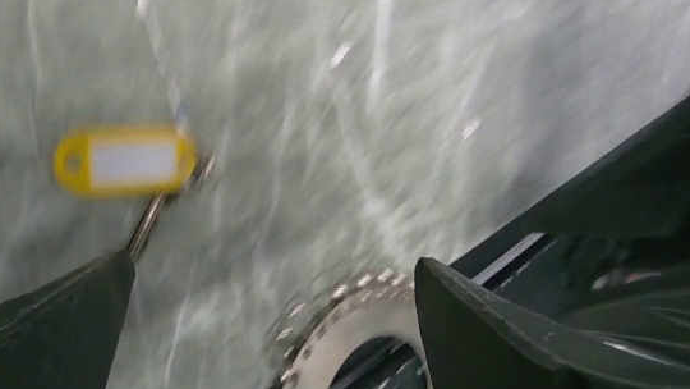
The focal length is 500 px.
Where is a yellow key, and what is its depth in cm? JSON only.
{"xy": [124, 163], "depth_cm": 17.6}
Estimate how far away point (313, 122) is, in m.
0.226
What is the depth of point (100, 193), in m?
0.174
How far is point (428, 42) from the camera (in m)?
0.265
